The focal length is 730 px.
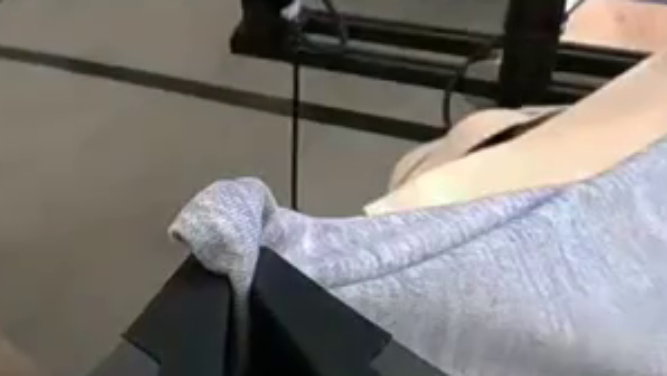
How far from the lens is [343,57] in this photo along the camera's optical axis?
2.378 ft

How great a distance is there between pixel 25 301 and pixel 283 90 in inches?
37.23

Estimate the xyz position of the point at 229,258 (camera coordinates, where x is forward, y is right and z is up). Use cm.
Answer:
(9.4, -1.4, -0.9)

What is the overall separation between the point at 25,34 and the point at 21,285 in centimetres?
117.2

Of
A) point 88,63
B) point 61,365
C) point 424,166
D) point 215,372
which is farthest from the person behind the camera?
point 88,63

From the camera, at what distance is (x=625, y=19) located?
2.473ft

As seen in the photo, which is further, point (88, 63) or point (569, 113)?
point (88, 63)

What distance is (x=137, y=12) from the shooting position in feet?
8.062

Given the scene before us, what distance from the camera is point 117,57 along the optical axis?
226.0cm

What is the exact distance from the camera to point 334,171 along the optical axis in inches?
71.63

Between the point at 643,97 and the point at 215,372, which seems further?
the point at 643,97

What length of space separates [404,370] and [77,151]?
1.983 meters

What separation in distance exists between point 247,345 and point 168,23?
2.426m

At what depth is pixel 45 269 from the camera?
63.29 inches

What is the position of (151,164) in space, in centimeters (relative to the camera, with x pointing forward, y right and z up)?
(187.3, -48.2, 6.2)

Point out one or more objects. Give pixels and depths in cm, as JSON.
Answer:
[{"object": "concrete floor", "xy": [72, 5], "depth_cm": 250.8}]

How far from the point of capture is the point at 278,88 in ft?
6.902

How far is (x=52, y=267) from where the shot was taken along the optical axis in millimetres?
1614
